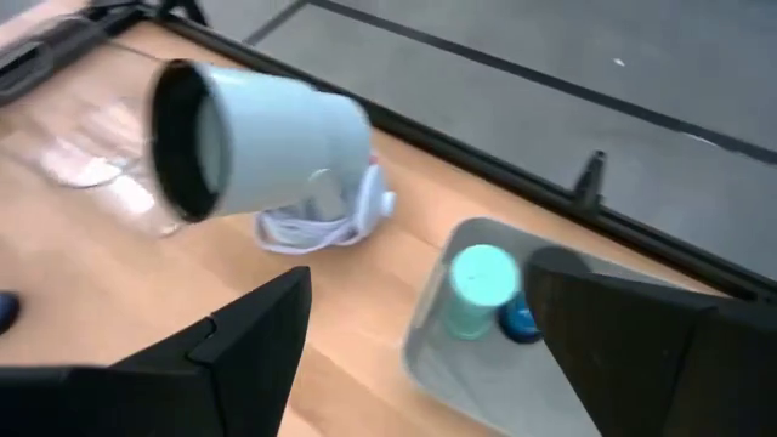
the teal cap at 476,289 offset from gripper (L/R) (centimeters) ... 4.7 right
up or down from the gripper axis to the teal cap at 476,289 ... down
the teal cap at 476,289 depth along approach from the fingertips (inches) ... 5.1
